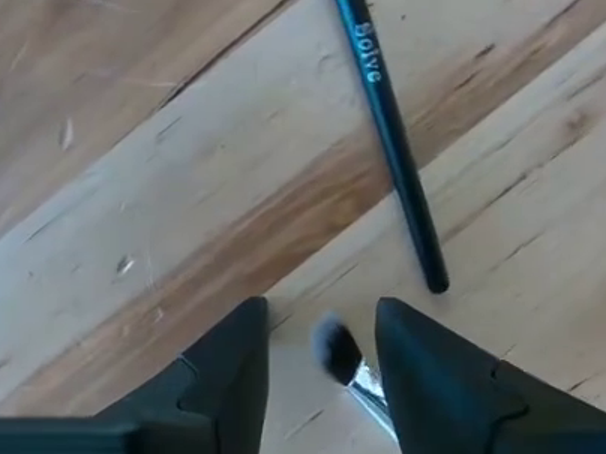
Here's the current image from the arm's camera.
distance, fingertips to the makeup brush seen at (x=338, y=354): 0.3 inches
